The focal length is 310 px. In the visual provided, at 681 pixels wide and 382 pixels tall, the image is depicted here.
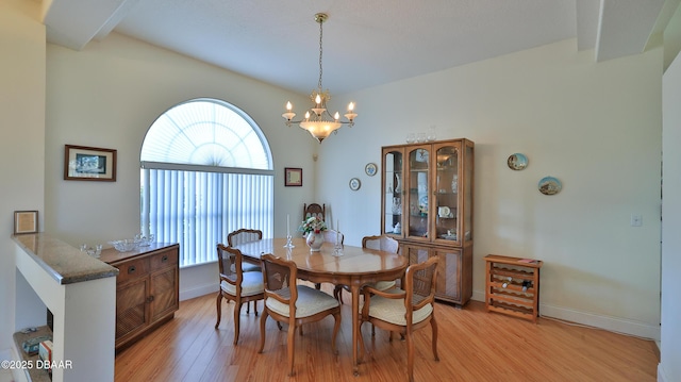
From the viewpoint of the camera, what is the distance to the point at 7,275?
238cm

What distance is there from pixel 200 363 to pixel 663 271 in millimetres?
3576

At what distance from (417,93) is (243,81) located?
98.5 inches

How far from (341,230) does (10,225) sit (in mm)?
3879

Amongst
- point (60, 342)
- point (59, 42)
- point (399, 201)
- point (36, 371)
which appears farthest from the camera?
point (399, 201)

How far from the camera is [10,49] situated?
7.79ft

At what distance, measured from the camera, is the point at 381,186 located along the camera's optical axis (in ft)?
14.1

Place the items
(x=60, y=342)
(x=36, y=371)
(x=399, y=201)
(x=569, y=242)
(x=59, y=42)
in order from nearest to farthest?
(x=60, y=342) < (x=36, y=371) < (x=59, y=42) < (x=569, y=242) < (x=399, y=201)

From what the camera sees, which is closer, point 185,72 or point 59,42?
point 59,42

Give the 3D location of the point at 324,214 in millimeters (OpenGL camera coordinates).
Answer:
(-288, -408, -5367)

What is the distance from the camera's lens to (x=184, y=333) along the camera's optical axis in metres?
2.96

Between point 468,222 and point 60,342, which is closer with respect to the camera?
point 60,342

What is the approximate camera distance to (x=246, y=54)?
370 cm

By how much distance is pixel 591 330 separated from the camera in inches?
122

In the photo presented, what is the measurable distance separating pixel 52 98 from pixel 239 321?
2700 millimetres

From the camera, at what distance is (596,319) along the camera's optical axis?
3.17 m

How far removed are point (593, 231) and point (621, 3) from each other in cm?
213

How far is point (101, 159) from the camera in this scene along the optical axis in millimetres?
3107

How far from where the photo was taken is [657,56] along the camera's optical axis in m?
2.89

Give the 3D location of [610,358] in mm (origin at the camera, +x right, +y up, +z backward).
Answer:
(2261, -1400, -2578)

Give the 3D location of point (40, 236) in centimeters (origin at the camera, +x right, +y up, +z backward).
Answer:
(-225, -34, -231)

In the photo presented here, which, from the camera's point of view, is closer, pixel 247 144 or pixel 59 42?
pixel 59 42

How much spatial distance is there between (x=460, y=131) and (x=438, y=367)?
2.82 metres
